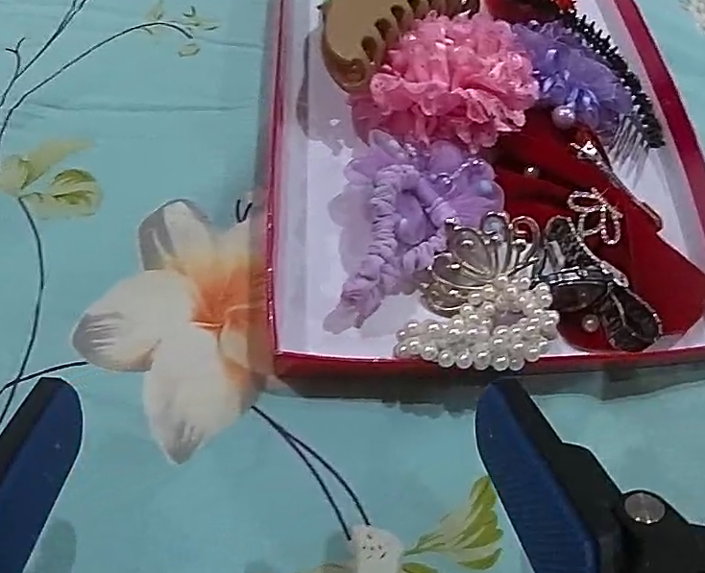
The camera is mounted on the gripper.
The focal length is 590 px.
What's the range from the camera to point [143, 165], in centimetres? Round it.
25 cm or so.
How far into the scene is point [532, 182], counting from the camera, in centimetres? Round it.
Estimated at 26 cm.
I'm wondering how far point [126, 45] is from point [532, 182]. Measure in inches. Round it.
That's roughly 9 in.
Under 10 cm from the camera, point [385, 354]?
No
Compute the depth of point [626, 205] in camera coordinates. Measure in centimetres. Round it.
Approximately 24 cm.
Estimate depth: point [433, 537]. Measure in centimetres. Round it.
Looks like 19 cm.
